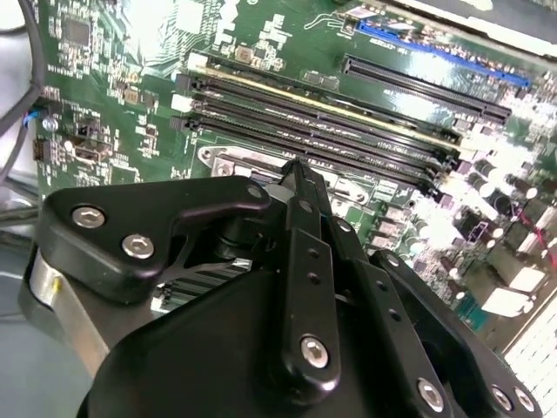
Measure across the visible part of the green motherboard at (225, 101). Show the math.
Actual size ≈ 28.8 cm
Endpoints: (46, 54), (551, 187)
Size in pixels = sqrt((551 - 46)^2 + (187 - 54)^2) = 522 px
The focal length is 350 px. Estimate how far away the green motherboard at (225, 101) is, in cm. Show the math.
Distance = focal length * actual size / size in pixels = 350 * 28.8 / 522 = 19.3 cm
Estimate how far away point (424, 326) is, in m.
0.103
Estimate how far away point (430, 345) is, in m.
0.100
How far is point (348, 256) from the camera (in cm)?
10.9
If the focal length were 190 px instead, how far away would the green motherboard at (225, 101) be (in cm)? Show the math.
Distance = focal length * actual size / size in pixels = 190 * 28.8 / 522 = 10.5 cm
